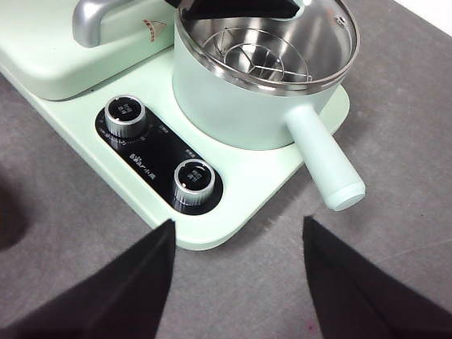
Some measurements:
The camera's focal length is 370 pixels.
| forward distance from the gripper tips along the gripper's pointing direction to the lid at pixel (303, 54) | 10 inches |
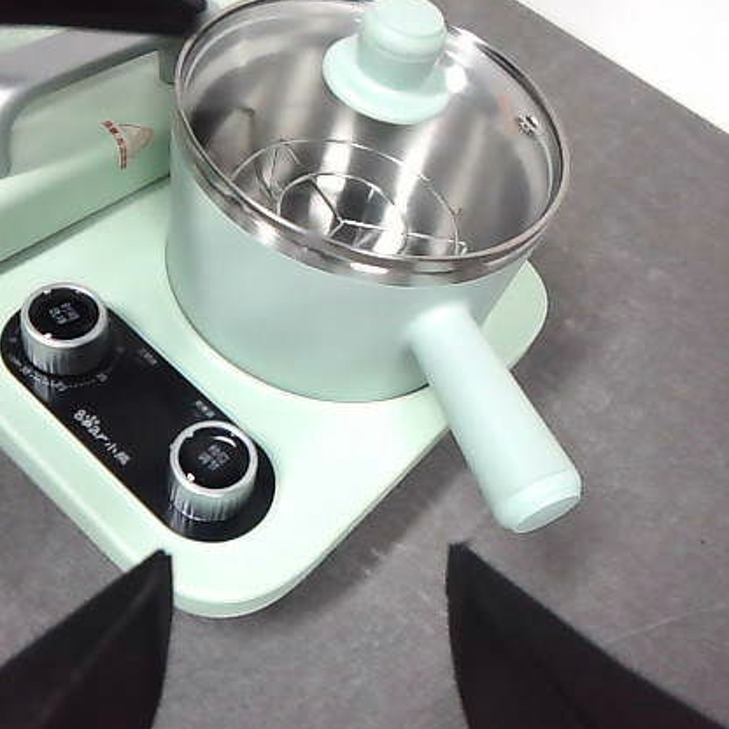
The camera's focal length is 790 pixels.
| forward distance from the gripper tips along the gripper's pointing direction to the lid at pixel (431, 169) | 10 inches |
